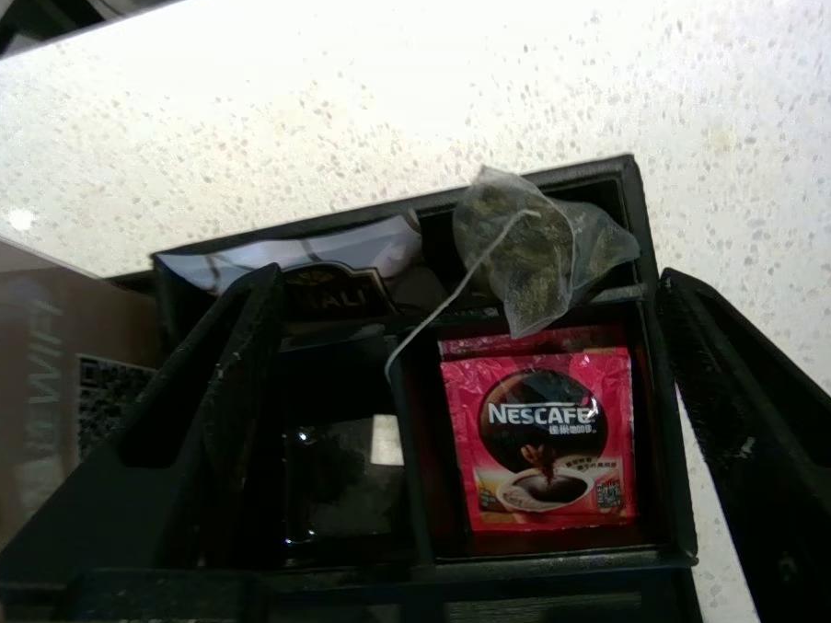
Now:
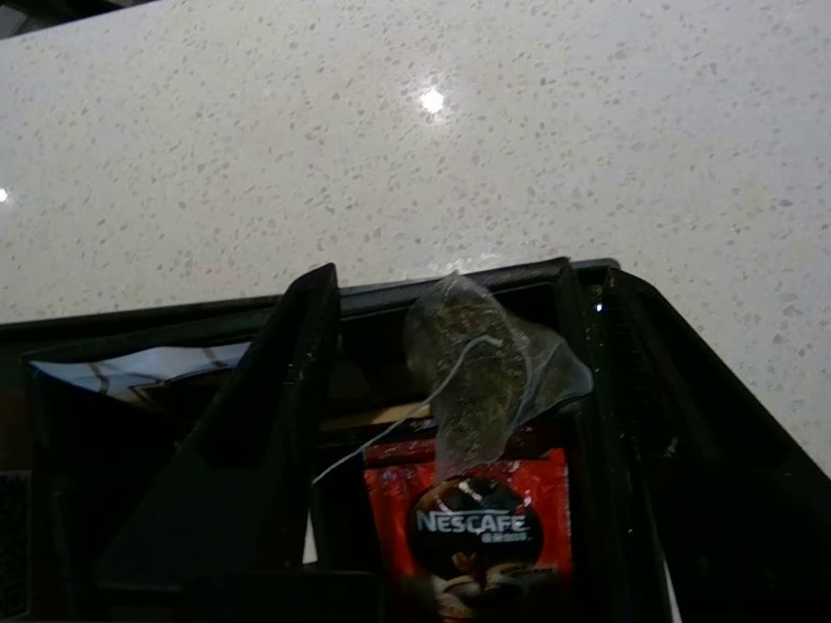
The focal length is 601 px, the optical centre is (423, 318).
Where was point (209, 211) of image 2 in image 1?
[232, 183]
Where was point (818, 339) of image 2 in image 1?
[785, 259]
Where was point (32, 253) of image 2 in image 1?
[77, 231]
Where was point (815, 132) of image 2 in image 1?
[773, 75]
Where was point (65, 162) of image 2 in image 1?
[102, 149]
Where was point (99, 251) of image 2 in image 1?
[137, 225]
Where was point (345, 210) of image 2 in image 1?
[354, 174]
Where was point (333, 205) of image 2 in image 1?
[343, 170]
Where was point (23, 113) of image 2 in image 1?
[62, 109]
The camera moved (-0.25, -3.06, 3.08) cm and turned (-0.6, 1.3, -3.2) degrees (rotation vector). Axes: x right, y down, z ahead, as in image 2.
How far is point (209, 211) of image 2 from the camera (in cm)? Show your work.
Same point in image 1: (232, 183)
Lens distortion: small
Corrected for the turn = (232, 183) rotated by (0.6, -1.3, 3.2) degrees = (224, 164)
Disparity in y = 164 - 211 = -47 px
Pixels from centre = 164 - 318 = -154 px
Depth = (focal length * move down - pixels from centre * move ahead) / disparity = (601 * (-3.06) - (-154) * 3.08) / (-47) = (-1839.06 - (-474.32)) / (-47) = -1364.74 / (-47) = 29.0 cm
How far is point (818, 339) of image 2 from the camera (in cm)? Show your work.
Same point in image 1: (785, 259)
Lens distortion: small
Corrected for the turn = (785, 259) rotated by (0.6, -1.3, 3.2) degrees = (770, 273)
Disparity in y = 273 - 339 = -66 px
Pixels from centre = 273 - 318 = -45 px
Depth = (focal length * move down - pixels from centre * move ahead) / disparity = (601 * (-3.06) - (-45) * 3.08) / (-66) = (-1839.06 - (-138.6)) / (-66) = -1700.46 / (-66) = 25.8 cm
